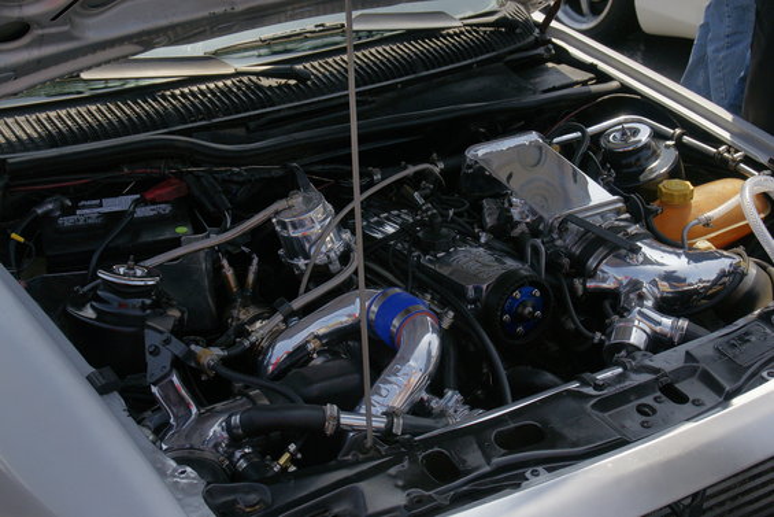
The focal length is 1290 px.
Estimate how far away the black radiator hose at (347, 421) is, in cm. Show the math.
Endpoints: (224, 422), (439, 420)
Physical size: about 32.9 cm
Apparent size = sqrt((439 - 224)^2 + (422 - 420)^2) = 215 px
Depth = focal length * physical size / apparent size = 1290 * 32.9 / 215 = 197.4 cm
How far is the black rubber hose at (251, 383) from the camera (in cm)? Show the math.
Endpoints: (210, 367), (302, 399)
Physical size: about 15.7 cm
Apparent size = sqrt((302 - 210)^2 + (399 - 367)^2) = 97 px
Depth = focal length * physical size / apparent size = 1290 * 15.7 / 97 = 208.8 cm
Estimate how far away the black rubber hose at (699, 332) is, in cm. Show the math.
Endpoints: (684, 332), (711, 332)
Physical size: about 4.3 cm
Apparent size = 711 - 684 = 27 px
Depth = focal length * physical size / apparent size = 1290 * 4.3 / 27 = 205.4 cm
